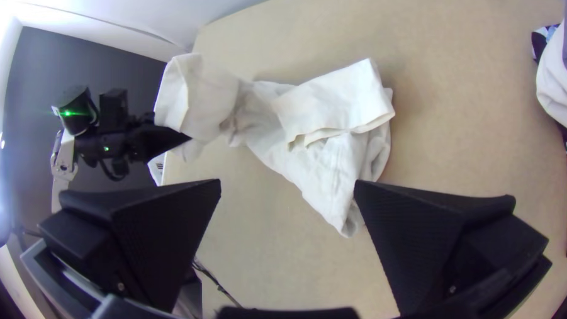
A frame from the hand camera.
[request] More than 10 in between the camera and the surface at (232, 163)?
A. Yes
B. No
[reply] A
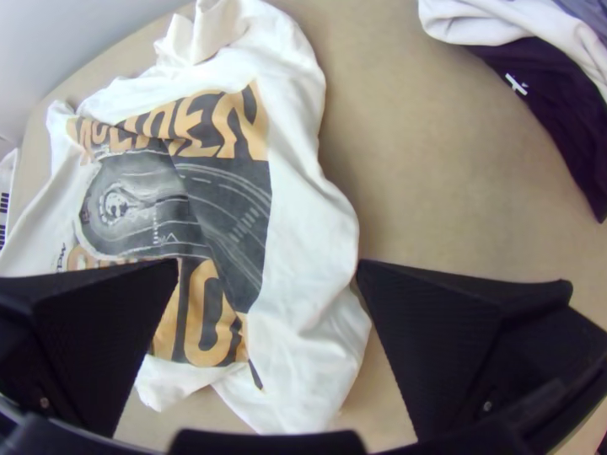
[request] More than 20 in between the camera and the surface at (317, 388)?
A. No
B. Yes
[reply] A
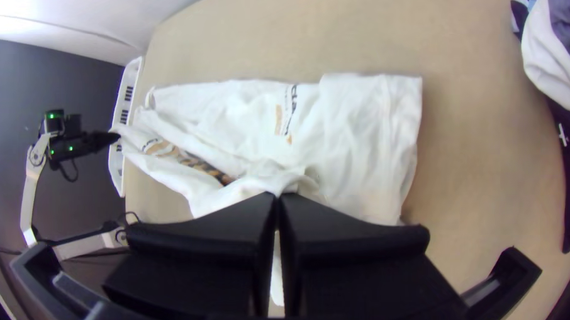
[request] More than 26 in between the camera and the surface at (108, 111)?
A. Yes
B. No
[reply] A
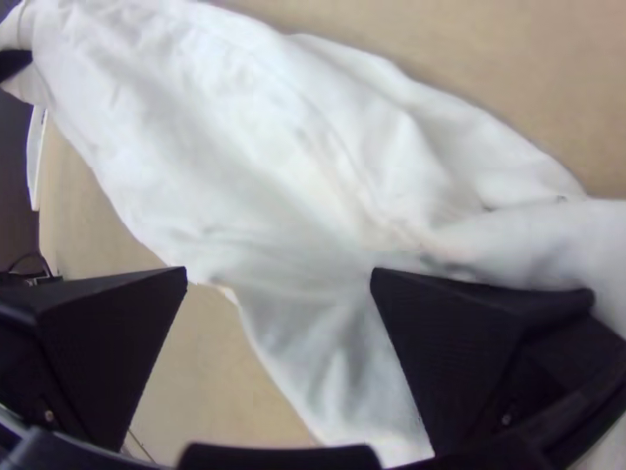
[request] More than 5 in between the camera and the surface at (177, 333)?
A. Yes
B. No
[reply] A
